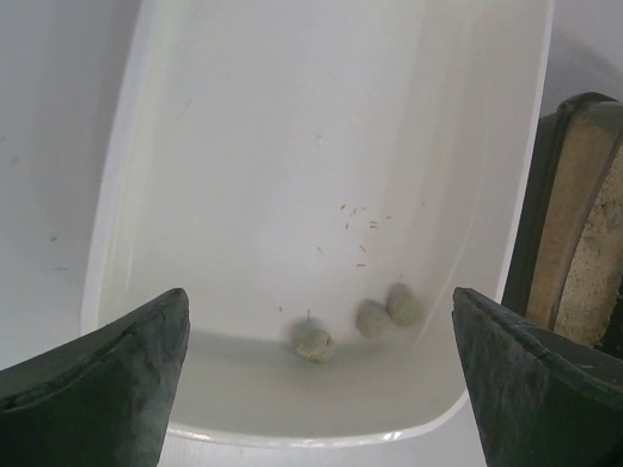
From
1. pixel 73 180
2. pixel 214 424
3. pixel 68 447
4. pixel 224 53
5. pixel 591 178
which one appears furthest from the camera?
pixel 591 178

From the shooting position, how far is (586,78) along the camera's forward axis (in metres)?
0.57

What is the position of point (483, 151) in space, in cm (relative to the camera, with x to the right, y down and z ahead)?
(16.6, -7.9, 44.4)

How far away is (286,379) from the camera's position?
400 millimetres

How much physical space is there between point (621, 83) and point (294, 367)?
573mm

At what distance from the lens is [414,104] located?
456mm

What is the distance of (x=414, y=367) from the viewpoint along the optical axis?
43.6 cm

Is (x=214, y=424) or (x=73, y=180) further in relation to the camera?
(x=73, y=180)

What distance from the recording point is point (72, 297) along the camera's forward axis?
0.34 metres

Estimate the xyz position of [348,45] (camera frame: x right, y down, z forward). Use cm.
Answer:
(3.4, -16.9, 42.0)

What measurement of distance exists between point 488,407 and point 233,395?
0.28 meters

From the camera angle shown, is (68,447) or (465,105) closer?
(68,447)

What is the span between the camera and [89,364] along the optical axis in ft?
0.29

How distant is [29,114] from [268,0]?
202mm

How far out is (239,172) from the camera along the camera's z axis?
0.38 m

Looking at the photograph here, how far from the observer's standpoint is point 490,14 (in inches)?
17.72

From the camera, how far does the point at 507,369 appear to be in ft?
0.34

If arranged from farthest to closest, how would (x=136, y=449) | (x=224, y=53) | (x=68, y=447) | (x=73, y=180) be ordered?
(x=224, y=53)
(x=73, y=180)
(x=136, y=449)
(x=68, y=447)

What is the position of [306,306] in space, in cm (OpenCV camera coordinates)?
(-0.4, 6.5, 41.6)

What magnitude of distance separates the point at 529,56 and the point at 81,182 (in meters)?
0.39

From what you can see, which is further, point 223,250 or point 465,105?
point 465,105

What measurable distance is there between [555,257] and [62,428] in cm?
47.3

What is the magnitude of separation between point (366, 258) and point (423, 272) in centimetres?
6.6
